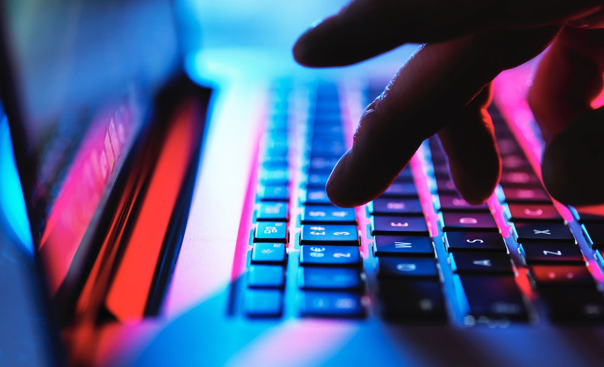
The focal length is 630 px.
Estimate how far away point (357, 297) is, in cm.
14.2
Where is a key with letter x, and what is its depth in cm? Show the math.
Pixel: (541, 232)
Edge pixels: (511, 231), (572, 234)
Apparent size = √((572 - 511)² + (234 - 231)²) = 61 px
Physical size ≈ 1.5 cm
Depth = focal length × physical size / apparent size = 630 × 1.5 / 61 = 15.5 cm
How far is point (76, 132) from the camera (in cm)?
15.9
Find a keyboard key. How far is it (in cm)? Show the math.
Pixel: (493, 297)
Edge pixels: (461, 284), (525, 309)
Apparent size = √((525 - 461)² + (309 - 284)²) = 69 px
Physical size ≈ 1.6 cm
Depth = focal length × physical size / apparent size = 630 × 1.6 / 69 = 14.6 cm
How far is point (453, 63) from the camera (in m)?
0.14
